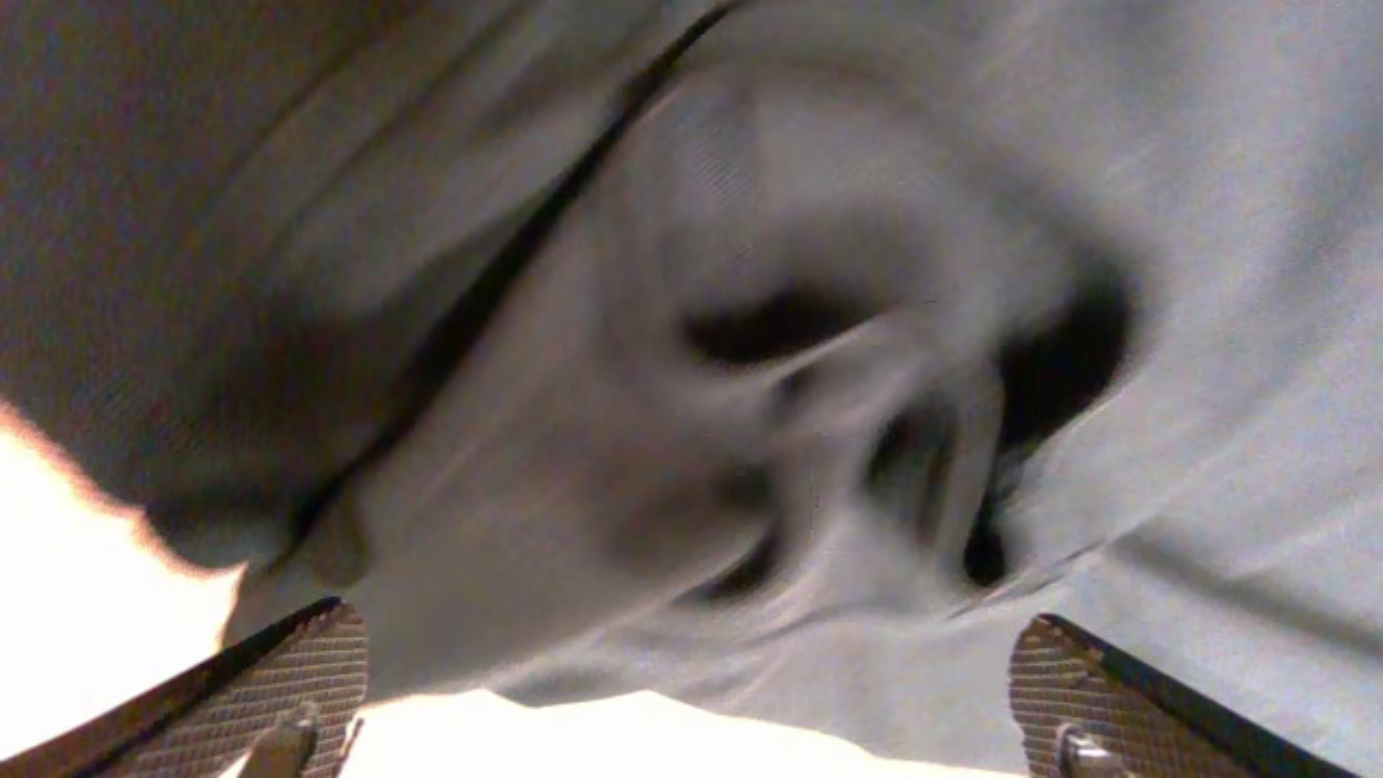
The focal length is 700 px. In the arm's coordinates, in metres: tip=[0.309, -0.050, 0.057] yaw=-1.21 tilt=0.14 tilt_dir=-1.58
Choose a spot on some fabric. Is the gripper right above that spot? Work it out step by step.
Fabric: at (742, 346)
Going straight down, the gripper lands at: (650, 396)
Gap right in the picture: about 0.020 m
Gap up in the picture: about 0.011 m
Picture right, in the arm's axes = (cos(yaw), sin(yaw)) = (cos(-1.21), sin(-1.21)) = (0.353, -0.936)
Picture up, in the arm's axes = (-sin(yaw), cos(yaw)) = (0.936, 0.353)
Move = gap right * picture right + gap up * picture up = 0.020 * (0.353, -0.936) + 0.011 * (0.936, 0.353) = (0.017, -0.015) m
Goal = tip + move = (0.309, -0.050) + (0.017, -0.015) = (0.326, -0.065) m
Distance to move = sqrt(0.017^2 + (-0.015)^2) = 0.023 m
Lined up (within 0.02 m)? 0.023 >= 0.02, so no
